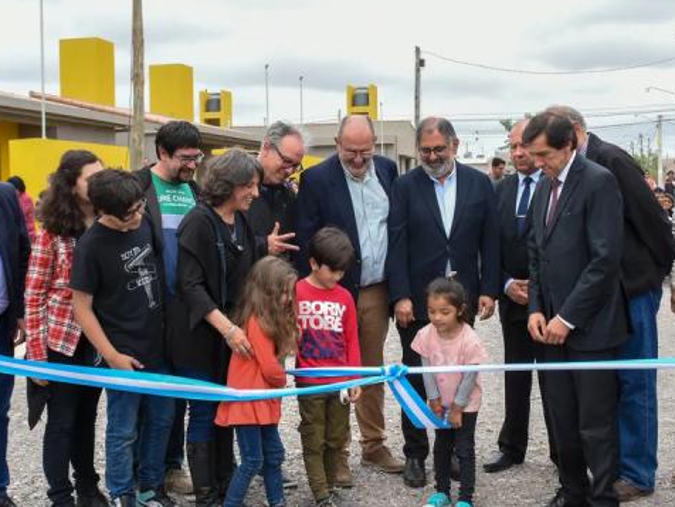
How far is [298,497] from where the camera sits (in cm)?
541

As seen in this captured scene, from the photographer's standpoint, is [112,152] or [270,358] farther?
[112,152]

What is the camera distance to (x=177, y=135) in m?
5.28

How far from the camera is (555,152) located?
461 cm

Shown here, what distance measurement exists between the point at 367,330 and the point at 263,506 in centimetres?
128

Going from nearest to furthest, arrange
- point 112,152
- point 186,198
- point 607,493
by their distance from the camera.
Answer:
point 607,493 < point 186,198 < point 112,152

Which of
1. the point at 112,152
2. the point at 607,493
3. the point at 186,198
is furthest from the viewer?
the point at 112,152

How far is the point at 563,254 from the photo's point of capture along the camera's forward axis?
471cm

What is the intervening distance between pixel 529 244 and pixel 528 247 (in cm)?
10

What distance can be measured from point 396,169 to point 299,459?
2023mm

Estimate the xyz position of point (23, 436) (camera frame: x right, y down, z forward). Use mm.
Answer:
(-2309, 1348, 6976)

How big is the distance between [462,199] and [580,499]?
193 centimetres

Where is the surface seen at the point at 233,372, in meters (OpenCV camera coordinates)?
(-0.54, 0.62, 4.84)

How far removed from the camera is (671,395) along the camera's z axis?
25.6 ft

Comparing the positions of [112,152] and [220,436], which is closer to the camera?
[220,436]

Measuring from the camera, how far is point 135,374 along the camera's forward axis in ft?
15.4

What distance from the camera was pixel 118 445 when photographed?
190 inches

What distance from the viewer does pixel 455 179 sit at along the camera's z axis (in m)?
5.81

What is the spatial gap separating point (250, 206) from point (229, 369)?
1053mm

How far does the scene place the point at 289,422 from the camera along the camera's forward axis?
7190 millimetres

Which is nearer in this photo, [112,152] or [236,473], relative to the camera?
[236,473]

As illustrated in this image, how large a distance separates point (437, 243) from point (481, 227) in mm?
314

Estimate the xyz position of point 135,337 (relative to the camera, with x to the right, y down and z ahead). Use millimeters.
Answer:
(-1027, 427, 4798)
